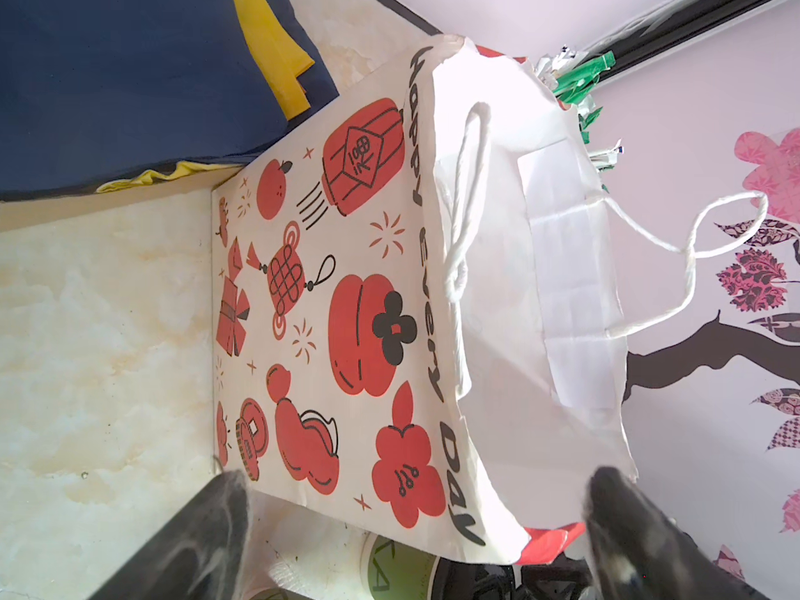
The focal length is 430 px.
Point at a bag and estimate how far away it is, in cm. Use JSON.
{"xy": [422, 328], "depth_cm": 17.8}
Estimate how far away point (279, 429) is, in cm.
25.3
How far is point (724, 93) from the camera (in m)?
0.672
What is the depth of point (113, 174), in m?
0.257
